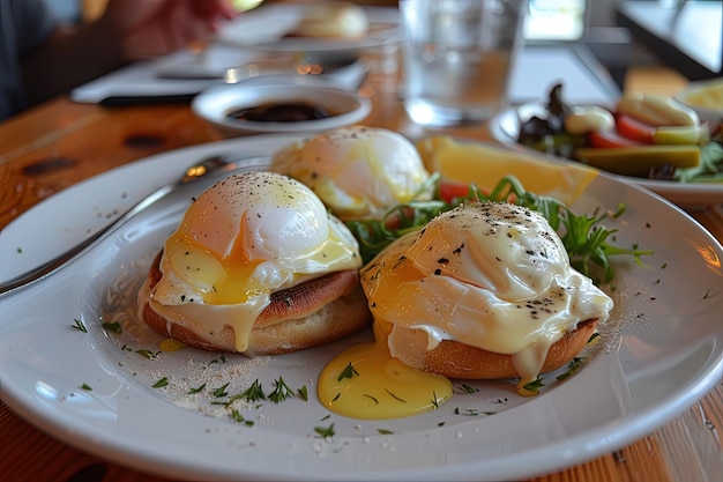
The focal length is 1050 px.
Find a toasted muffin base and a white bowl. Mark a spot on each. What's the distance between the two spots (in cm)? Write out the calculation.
Toasted muffin base: at (280, 318), depth ~ 47.4 cm
White bowl: at (278, 94), depth ~ 76.0 cm
Offset across the image ~ 14.3 cm
Depth offset = 76.0 - 47.4 = 28.6 cm
Total distance = sqrt(offset across the image**2 + depth offset**2) = sqrt(14.3**2 + 28.6**2) = 32.0 cm
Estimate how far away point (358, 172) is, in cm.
56.6
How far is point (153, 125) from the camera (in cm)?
77.6
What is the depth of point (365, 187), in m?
0.567
